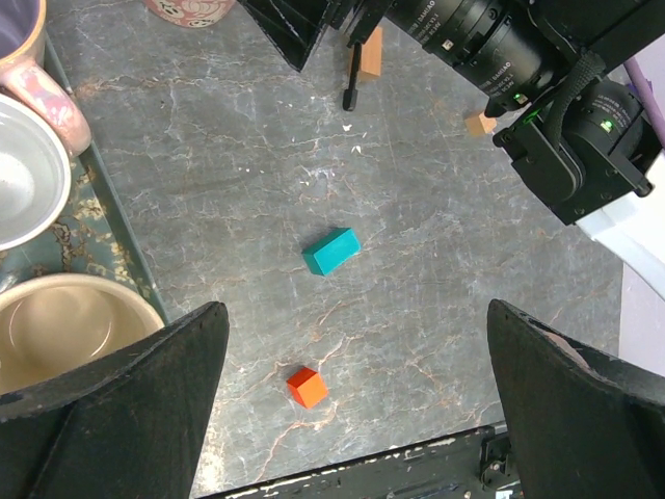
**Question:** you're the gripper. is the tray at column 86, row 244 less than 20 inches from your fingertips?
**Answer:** yes

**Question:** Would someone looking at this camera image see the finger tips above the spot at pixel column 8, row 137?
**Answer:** no

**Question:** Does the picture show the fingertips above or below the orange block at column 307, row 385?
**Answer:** above

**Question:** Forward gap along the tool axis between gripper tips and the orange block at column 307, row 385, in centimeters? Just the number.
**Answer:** 9.0

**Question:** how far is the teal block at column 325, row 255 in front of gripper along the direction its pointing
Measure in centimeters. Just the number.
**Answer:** 18.8

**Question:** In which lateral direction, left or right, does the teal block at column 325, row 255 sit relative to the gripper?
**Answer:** left

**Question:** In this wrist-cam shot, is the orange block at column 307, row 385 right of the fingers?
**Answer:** no

